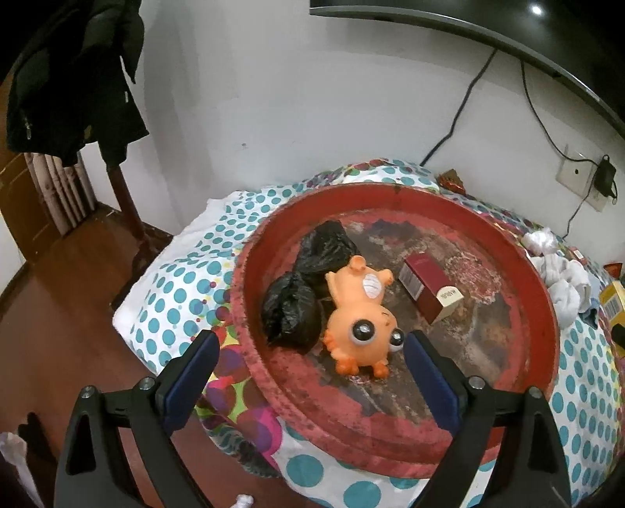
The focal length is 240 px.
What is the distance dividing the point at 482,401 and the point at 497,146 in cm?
47.6

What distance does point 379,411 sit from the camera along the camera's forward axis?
0.14 meters

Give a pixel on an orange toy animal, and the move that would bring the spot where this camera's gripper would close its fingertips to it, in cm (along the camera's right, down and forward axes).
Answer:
[361,317], offset (3.2, -0.2, 1.8)

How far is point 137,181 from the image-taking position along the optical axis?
0.95 meters

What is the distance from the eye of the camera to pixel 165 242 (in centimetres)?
108.4

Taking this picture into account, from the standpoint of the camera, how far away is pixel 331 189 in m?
0.29

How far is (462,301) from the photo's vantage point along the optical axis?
0.21m

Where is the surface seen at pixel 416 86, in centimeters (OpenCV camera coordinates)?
(19.2, -32.7, 31.9)

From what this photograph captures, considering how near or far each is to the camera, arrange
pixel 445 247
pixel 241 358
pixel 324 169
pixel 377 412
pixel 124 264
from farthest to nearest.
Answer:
1. pixel 124 264
2. pixel 324 169
3. pixel 445 247
4. pixel 241 358
5. pixel 377 412

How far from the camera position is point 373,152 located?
0.45m

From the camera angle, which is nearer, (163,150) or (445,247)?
(445,247)

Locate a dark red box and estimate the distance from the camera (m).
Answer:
(427, 289), 0.188 m

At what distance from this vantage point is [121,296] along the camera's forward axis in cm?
38.7

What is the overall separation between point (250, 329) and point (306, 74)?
50.1cm

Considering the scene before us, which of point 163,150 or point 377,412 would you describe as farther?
point 163,150

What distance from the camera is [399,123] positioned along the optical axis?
15.17 inches

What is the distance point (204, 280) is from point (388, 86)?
47.7 centimetres

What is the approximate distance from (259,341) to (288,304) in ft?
0.12

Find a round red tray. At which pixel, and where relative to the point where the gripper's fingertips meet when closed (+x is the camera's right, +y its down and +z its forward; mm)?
[394,199], offset (116, -126, 183)

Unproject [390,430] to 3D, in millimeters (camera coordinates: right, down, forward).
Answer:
(54, 113, 130)
